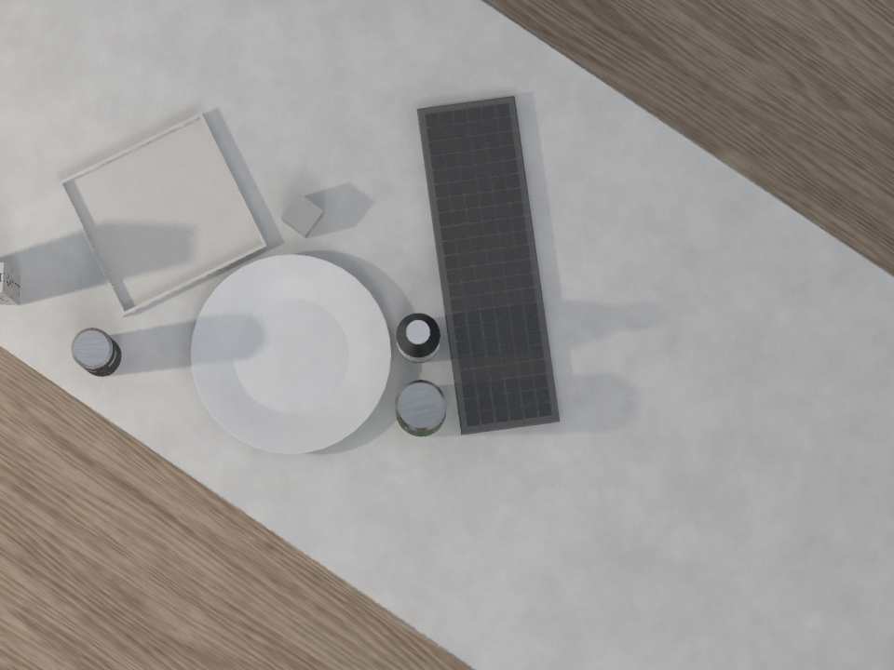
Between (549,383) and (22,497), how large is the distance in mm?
1066

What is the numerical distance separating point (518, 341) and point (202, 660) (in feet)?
3.134

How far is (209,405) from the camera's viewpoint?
450.6 cm

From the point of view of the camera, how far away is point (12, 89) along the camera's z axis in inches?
179.75

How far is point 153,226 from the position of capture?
4547 millimetres

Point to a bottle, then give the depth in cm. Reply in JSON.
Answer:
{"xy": [418, 338], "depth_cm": 439.4}

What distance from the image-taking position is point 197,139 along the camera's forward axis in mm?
4557

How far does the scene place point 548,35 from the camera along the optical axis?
529.2 centimetres

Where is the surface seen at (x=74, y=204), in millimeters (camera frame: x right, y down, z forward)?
(-491, -172, 4549)

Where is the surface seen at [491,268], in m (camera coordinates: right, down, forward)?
(0.058, -0.087, 4.529)

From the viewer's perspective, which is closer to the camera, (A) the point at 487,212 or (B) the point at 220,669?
(A) the point at 487,212

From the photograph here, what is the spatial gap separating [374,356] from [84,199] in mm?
436

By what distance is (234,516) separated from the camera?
205.69 inches

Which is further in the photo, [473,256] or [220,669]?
[220,669]

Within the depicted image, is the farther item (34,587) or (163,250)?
(34,587)

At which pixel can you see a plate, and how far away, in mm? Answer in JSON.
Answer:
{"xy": [291, 354], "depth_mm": 4531}

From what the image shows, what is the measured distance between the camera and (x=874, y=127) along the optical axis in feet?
17.326

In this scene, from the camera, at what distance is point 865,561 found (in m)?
4.513

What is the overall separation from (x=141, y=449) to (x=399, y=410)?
92.3cm
